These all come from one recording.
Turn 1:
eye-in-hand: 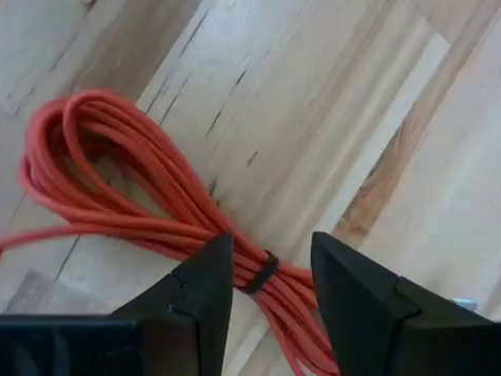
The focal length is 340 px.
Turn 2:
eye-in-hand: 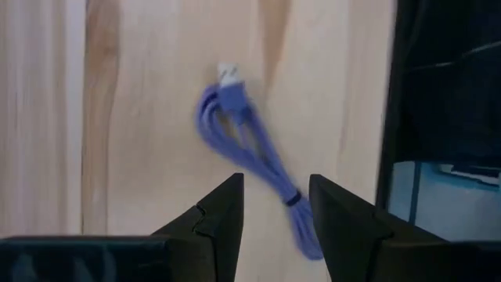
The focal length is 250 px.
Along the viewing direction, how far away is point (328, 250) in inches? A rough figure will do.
3 inches.

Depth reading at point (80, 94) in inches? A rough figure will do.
5 inches.

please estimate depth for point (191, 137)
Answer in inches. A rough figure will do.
6 inches.

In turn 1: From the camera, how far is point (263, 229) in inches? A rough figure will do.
5 inches.

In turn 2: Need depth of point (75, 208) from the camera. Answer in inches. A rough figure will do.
5 inches.

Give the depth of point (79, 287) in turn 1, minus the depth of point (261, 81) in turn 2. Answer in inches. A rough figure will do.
-2 inches.

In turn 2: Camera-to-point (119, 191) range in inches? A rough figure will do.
5 inches.

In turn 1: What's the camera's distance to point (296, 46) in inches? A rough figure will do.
5 inches.

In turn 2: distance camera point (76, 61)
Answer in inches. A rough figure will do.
5 inches.

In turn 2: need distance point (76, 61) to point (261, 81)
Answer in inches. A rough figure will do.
4 inches.

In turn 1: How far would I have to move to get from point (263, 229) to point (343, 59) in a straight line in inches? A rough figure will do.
3 inches.

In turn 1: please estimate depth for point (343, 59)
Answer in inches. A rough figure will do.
5 inches.

